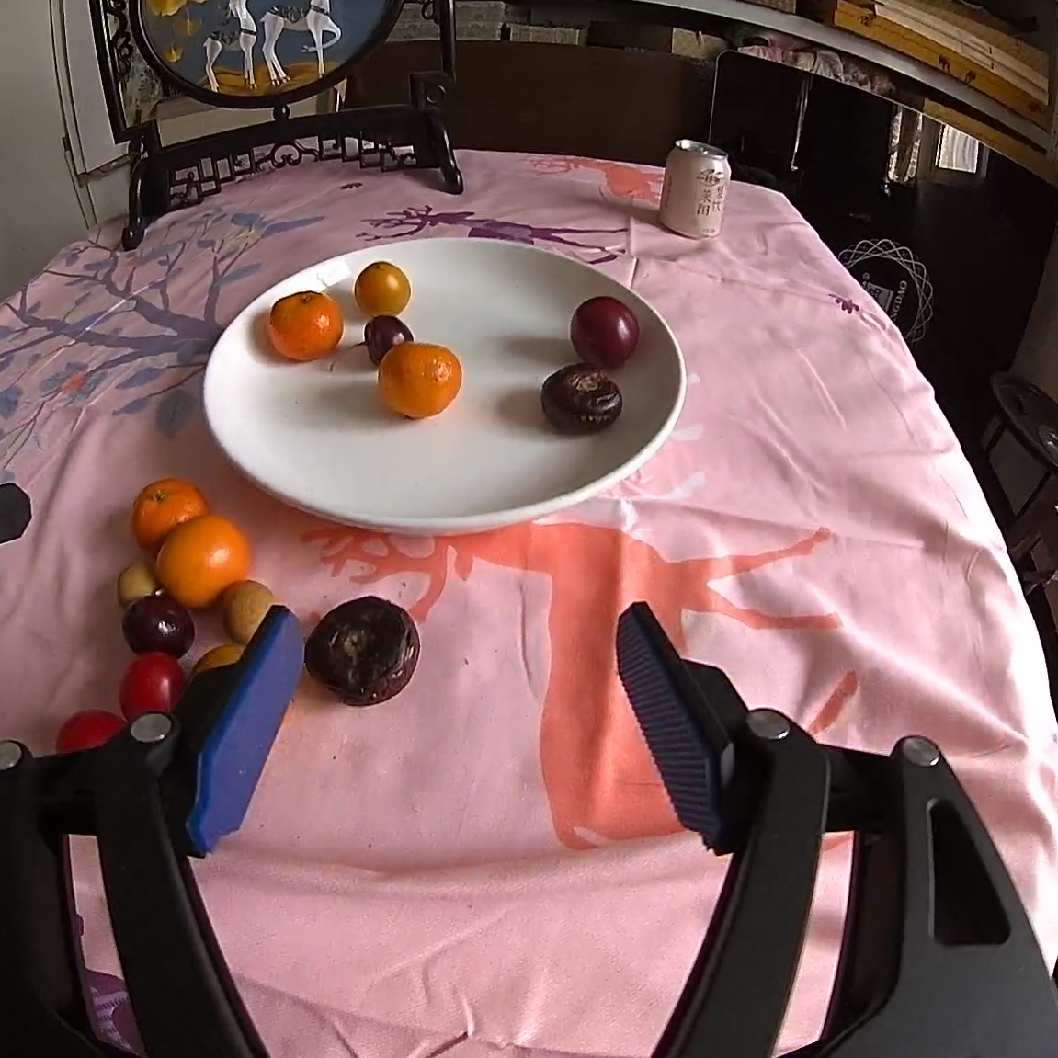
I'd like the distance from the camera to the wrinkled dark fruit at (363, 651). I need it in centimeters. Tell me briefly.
18.5 centimeters, roughly.
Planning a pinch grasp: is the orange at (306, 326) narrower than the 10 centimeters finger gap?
yes
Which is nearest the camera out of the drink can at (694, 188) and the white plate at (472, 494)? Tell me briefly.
Pretty sure it's the white plate.
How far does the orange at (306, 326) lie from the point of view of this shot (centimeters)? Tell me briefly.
Around 30.5 centimeters.
